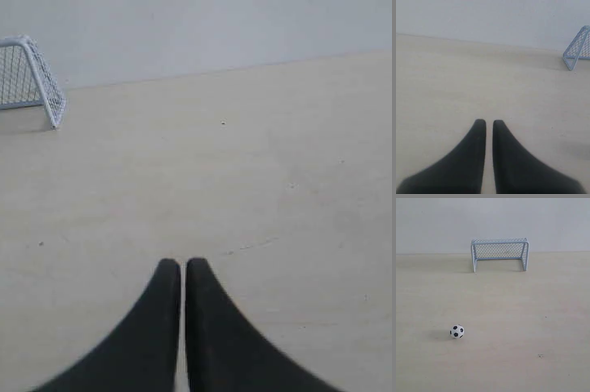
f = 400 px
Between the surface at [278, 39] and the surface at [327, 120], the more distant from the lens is the surface at [278, 39].
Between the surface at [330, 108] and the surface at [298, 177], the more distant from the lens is the surface at [330, 108].
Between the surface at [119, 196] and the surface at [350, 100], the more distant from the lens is the surface at [350, 100].
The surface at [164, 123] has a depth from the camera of 54.8 cm.
